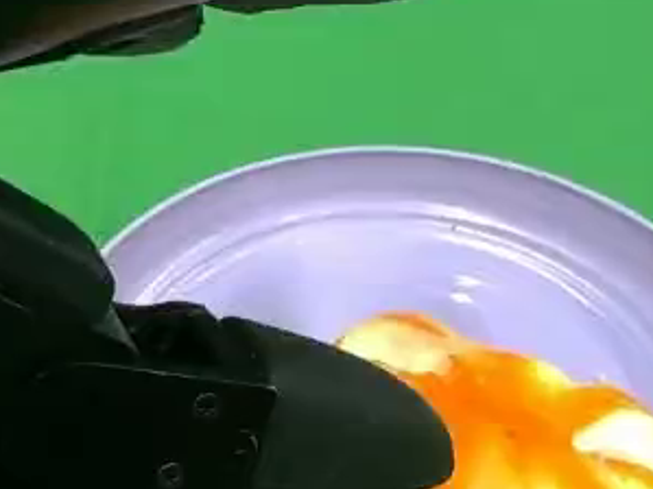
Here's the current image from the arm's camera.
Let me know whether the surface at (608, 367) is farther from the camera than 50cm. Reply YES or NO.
NO.
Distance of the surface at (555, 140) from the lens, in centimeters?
35.1cm.
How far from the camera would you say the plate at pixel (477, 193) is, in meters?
0.297m.
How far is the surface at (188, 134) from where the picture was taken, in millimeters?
355mm.
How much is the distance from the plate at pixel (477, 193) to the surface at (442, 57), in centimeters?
12.7cm.
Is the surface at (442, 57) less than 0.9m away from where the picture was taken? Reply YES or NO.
YES.
